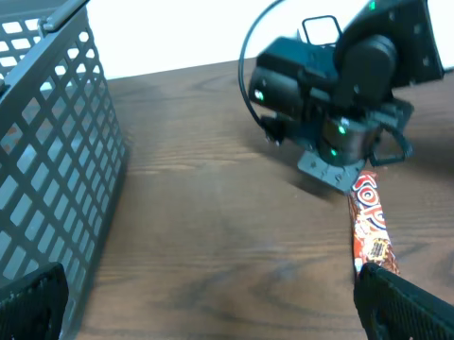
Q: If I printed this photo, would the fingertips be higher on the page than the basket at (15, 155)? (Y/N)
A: N.
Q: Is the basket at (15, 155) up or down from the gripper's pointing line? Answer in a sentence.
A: Move down.
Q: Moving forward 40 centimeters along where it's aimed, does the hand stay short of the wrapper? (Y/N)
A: N
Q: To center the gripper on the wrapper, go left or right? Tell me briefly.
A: Right!
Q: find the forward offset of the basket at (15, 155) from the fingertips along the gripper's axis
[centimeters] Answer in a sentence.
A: That'd be 15.0 centimeters.
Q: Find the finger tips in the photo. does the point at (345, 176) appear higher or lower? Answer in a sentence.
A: The point at (345, 176) is higher in the photo.
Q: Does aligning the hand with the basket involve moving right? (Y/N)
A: N
